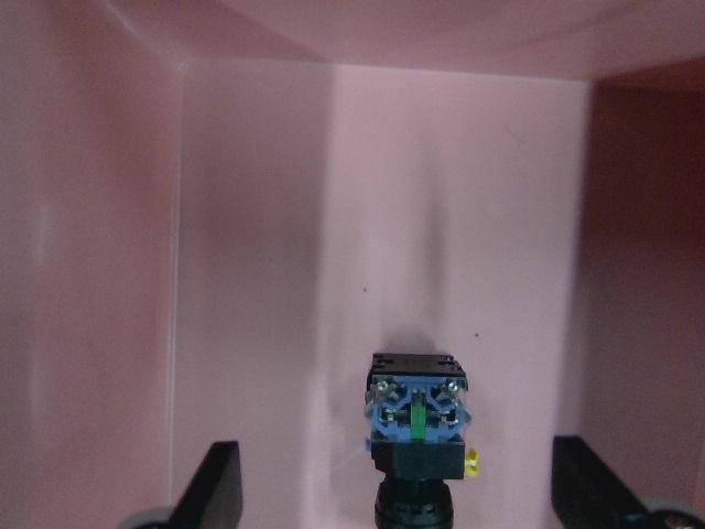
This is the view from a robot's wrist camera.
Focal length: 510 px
| lens-to-spot at pixel 337,141 distance (inches) | 7.7 |
| the spot at pixel 159,492 depth (from camera) (inches) | 8.1 |
| camera depth of the spot at pixel 323,374 (inches) | 8.1 |
| depth to the spot at pixel 301,452 (inches) | 8.2 |
| lens-to-spot at pixel 683,503 distance (inches) | 8.1 |
| the spot at pixel 335,40 observed depth (inches) | 6.8 |
| viewer distance to the spot at pixel 565,422 (inches) | 8.0 |
